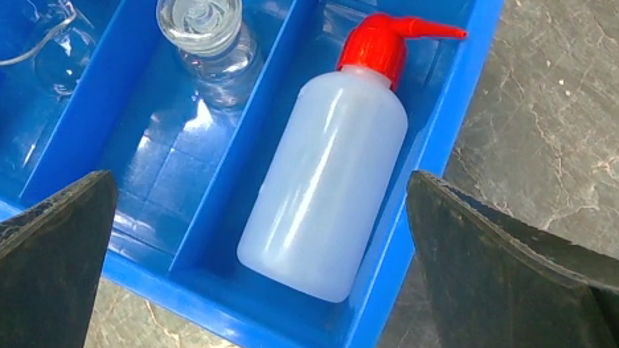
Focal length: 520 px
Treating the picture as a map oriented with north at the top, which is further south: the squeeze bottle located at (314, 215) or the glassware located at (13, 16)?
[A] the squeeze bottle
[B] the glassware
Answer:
A
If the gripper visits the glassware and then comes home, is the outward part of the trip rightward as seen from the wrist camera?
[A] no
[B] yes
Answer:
A
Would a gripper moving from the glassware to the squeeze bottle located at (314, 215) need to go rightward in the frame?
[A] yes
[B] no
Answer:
A
